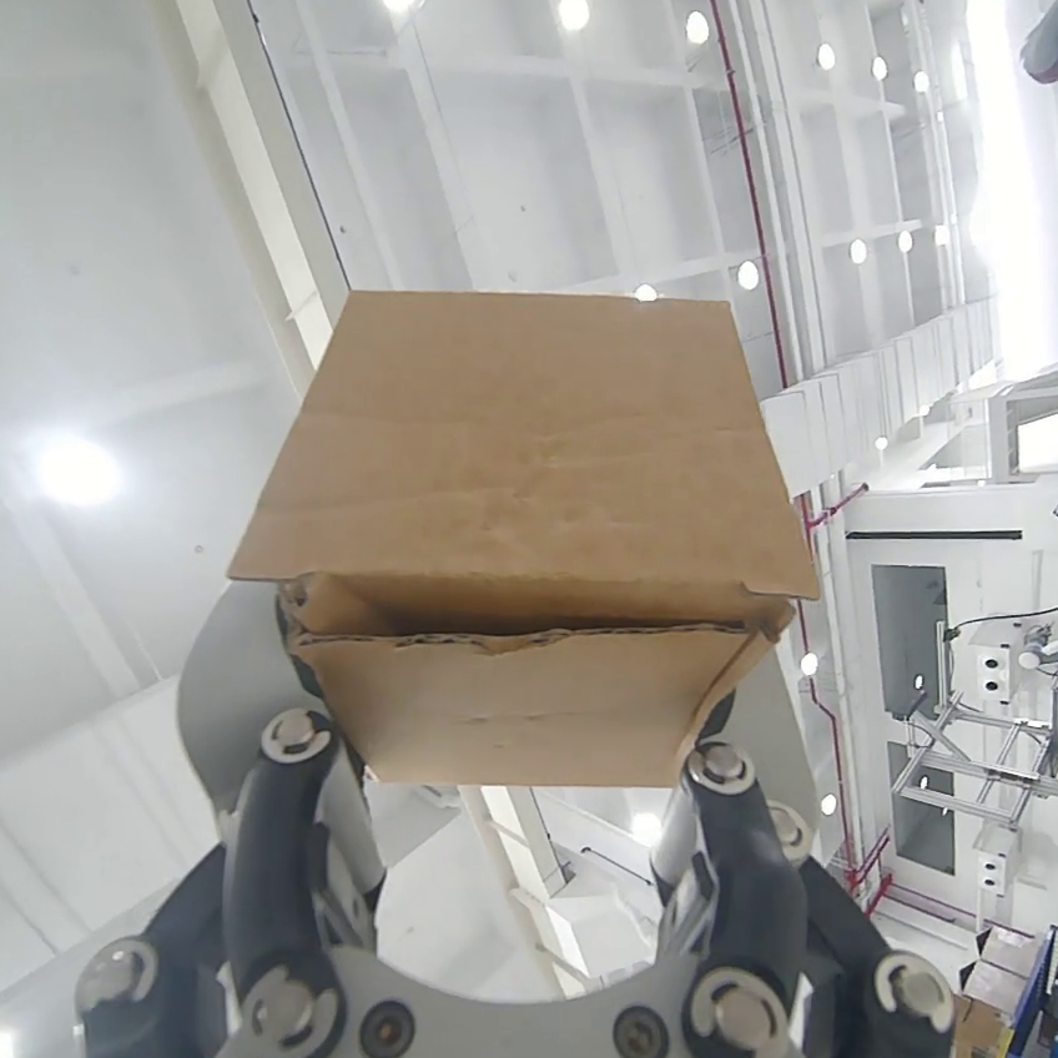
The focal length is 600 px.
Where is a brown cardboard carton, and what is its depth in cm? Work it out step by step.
Position in the image: (528, 533)
Edges: (244, 532), (806, 545)
Size in the image = √((806 − 244)² + (545 − 532)²) = 562 px
Real size ≈ 8.3 cm
Depth = focal length × real size / size in the image = 600 × 8.3 / 562 = 8.9 cm
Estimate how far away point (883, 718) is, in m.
5.37
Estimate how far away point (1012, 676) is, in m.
4.32
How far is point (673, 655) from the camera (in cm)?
9.3
